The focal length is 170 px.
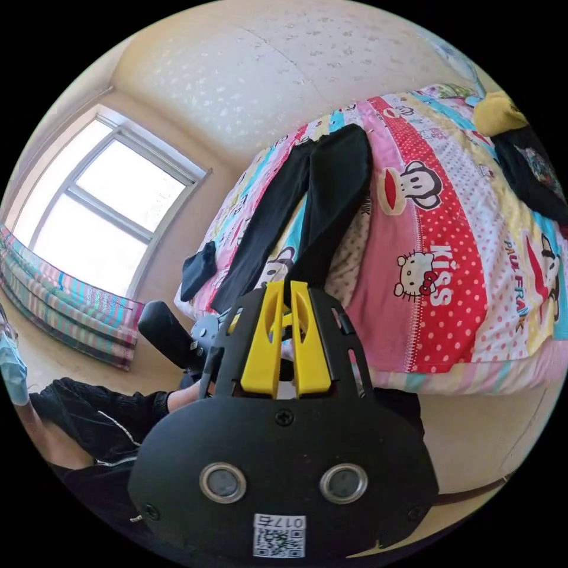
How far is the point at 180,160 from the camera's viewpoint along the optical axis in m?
1.343

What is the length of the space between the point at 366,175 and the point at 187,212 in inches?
67.78

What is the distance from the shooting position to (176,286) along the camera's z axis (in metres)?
1.420

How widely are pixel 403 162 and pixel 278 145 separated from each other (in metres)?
1.369

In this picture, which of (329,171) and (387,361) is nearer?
(387,361)

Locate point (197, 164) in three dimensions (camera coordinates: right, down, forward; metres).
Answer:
(-0.992, -1.437, 1.432)

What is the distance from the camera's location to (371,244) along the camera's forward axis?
305mm

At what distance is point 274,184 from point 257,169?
2.539ft

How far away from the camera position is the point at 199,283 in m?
0.756

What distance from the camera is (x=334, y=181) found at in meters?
0.432

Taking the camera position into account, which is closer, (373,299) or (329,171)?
(373,299)

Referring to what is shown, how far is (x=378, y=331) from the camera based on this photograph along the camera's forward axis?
0.233 m

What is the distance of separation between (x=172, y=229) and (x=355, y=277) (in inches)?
68.62

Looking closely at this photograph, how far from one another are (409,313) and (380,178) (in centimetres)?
39.2

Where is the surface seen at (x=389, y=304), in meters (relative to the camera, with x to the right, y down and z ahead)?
(0.172, 0.024, 0.236)

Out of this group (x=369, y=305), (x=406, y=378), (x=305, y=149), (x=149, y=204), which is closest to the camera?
(x=406, y=378)

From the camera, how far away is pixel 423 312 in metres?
0.196

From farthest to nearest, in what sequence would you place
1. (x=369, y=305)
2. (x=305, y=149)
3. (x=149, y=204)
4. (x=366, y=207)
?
(x=149, y=204) > (x=305, y=149) > (x=366, y=207) > (x=369, y=305)

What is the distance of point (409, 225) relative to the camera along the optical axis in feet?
0.862

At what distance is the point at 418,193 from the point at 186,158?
7.091 feet

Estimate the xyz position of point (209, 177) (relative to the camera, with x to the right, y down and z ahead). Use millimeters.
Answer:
(-865, -1311, 1571)

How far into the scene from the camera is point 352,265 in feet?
1.009

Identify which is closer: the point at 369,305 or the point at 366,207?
the point at 369,305
